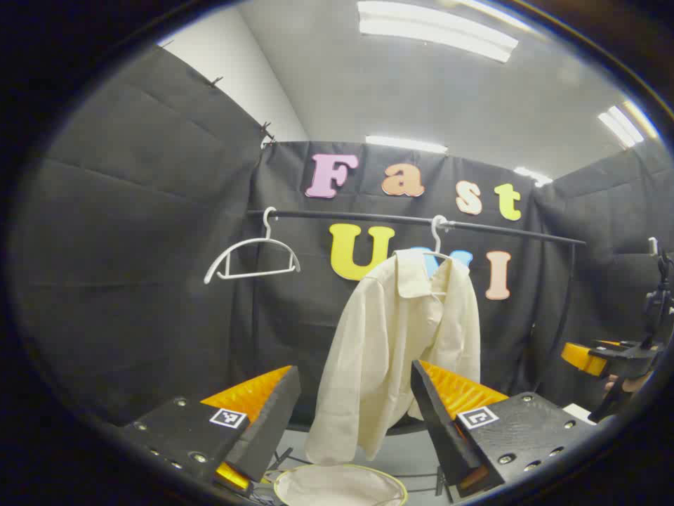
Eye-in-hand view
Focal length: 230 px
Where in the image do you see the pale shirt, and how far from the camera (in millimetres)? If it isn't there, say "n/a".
(x=396, y=352), 405 mm
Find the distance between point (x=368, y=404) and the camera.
392 mm
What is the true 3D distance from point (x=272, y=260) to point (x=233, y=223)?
323 mm
